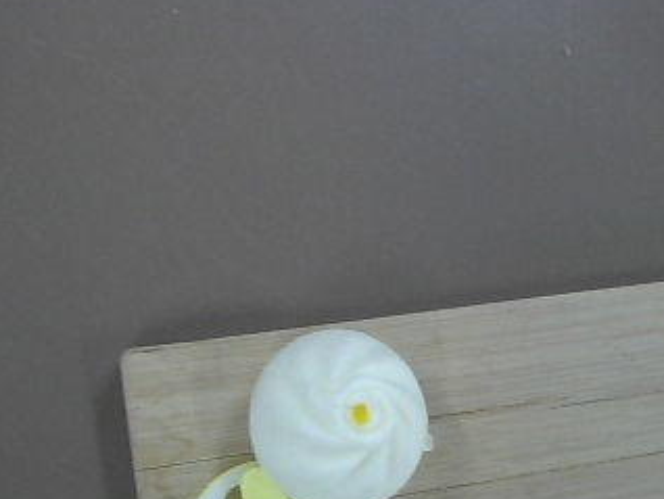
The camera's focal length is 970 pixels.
At what distance from the camera does the surface at column 303, row 103 appear?
Around 37.7 centimetres.
Tell me how far into the scene the surface at column 600, row 209 sits, measured from the camera.
Somewhere near 39.1 centimetres.
Give the depth of the surface at column 249, row 207 relative to the camera.
Depth: 36.4 centimetres.
